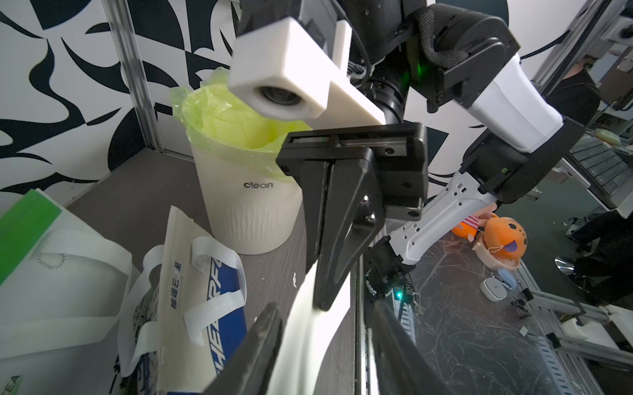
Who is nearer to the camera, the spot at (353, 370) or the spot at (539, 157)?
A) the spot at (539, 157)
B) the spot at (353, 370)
A
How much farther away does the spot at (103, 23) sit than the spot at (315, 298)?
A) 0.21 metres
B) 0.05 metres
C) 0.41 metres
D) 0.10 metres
C
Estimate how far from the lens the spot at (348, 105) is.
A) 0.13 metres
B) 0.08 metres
A
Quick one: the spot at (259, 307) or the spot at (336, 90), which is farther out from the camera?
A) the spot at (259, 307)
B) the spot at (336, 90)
A
